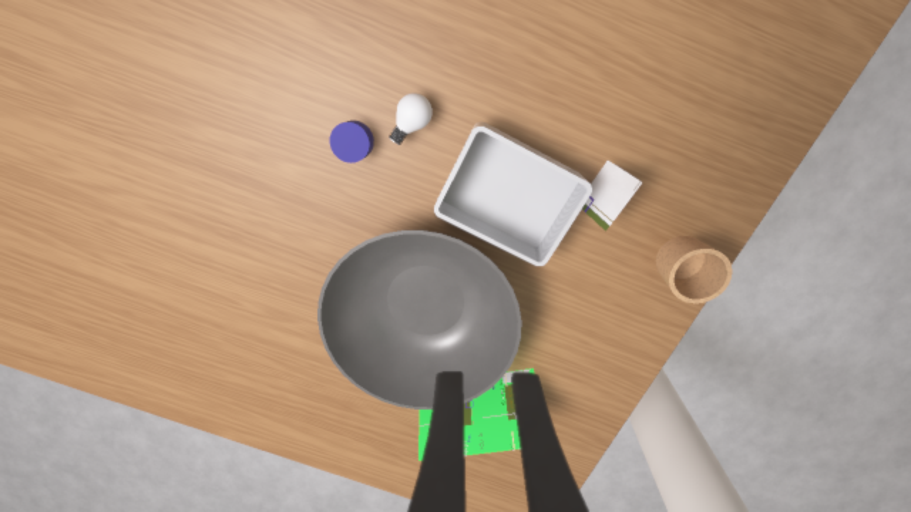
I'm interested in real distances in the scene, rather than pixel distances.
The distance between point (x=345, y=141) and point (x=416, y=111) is 6.4 cm.
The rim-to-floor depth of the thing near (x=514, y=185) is 3.4 cm.
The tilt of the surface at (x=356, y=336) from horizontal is 51°.
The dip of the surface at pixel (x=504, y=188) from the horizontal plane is 0°.
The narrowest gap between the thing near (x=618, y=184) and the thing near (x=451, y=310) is 8.2 cm.
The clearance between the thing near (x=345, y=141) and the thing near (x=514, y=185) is 6.6 cm.
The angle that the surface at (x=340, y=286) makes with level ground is 59°.
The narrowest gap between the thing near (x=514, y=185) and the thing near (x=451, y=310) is 0.9 cm.
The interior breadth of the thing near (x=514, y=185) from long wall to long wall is 6.9 cm.
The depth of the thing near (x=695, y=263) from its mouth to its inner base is 3.4 cm.
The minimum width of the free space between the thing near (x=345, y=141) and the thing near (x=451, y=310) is 6.4 cm.
